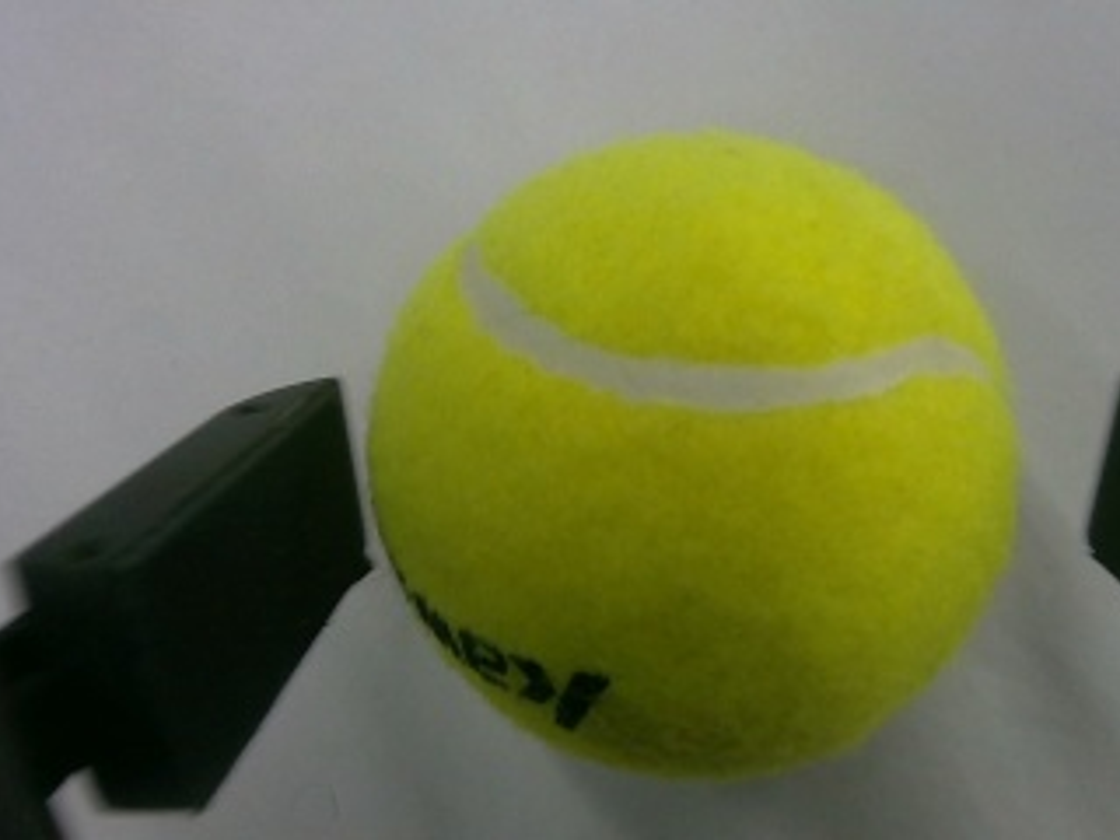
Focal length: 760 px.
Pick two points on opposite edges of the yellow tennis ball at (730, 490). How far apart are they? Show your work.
Real span ≈ 5.7 cm
Endpoints: (485, 226), (916, 690)
Apparent span = √((916 - 485)² + (690 - 226)²) = 633 px
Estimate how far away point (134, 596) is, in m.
0.056
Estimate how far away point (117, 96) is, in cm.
12.4
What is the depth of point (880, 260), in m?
0.063
